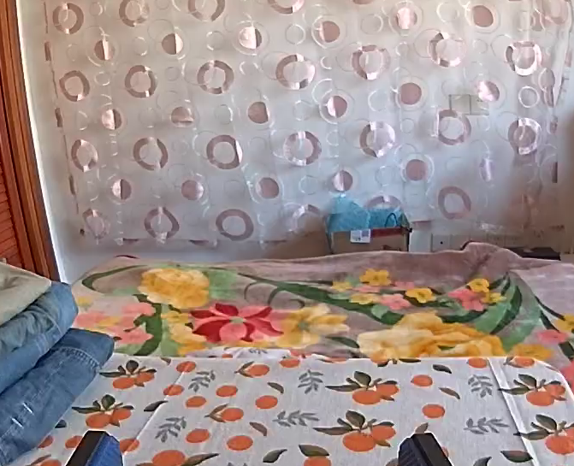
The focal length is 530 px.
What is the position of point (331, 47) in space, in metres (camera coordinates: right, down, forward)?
(0.183, -0.754, 2.043)

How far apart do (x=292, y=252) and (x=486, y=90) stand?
1.083 meters

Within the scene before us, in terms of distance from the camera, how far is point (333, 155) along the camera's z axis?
85.57 inches

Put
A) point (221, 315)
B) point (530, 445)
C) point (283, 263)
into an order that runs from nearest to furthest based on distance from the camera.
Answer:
point (530, 445), point (221, 315), point (283, 263)

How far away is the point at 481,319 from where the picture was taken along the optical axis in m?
1.149

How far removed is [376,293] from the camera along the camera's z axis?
51.79 inches

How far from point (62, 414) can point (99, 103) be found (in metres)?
1.995

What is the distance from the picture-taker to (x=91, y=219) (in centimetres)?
234.0

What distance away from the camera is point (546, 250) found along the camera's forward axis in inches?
81.51

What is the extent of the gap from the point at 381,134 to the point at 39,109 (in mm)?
1522

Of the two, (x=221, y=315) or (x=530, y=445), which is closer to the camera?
(x=530, y=445)

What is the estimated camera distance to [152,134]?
2205mm

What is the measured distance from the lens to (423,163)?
2140 millimetres

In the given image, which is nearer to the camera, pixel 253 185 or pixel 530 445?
pixel 530 445

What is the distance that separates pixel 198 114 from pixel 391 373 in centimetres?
184.0

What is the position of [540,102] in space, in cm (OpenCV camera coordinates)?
(105.0, -57.3, 198.2)

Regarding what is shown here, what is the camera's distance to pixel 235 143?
7.166 ft

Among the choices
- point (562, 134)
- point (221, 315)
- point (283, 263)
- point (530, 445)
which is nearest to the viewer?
point (530, 445)

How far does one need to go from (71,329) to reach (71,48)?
78.32 inches

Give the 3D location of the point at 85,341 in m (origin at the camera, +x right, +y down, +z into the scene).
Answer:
(-0.209, 0.109, 0.511)

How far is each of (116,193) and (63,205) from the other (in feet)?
0.939

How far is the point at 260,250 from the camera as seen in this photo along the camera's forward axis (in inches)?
90.42
